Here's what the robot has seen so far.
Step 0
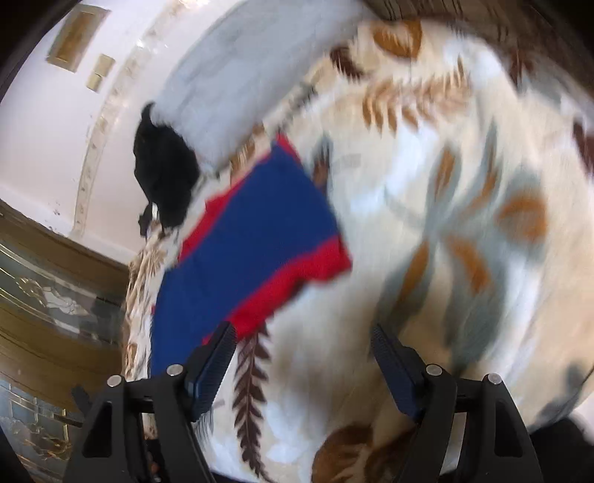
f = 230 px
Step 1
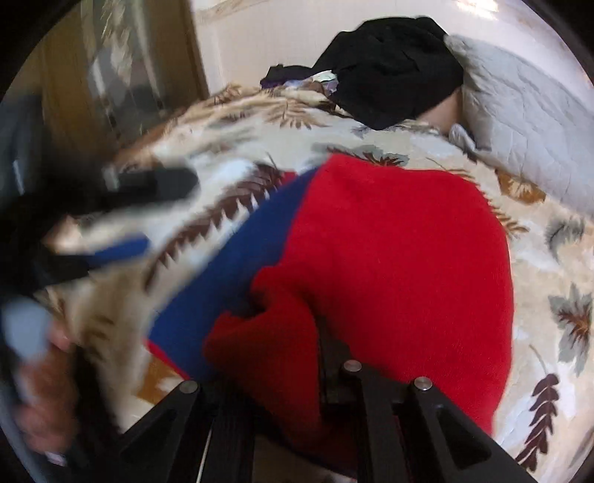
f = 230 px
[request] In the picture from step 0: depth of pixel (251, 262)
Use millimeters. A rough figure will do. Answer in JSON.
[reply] {"answer_mm": 244}
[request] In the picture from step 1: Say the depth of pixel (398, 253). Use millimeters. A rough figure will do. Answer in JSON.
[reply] {"answer_mm": 142}
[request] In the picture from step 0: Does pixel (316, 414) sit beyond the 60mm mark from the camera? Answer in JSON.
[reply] {"answer": true}
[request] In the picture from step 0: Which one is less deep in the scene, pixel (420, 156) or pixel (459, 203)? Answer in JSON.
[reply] {"answer": "pixel (459, 203)"}
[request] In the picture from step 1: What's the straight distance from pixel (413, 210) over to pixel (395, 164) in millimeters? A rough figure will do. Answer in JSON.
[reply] {"answer_mm": 177}
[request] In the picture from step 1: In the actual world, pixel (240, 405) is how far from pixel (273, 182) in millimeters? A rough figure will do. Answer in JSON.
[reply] {"answer_mm": 246}
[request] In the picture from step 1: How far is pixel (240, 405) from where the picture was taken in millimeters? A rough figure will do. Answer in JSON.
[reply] {"answer_mm": 62}
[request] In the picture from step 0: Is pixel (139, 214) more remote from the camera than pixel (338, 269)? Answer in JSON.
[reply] {"answer": true}
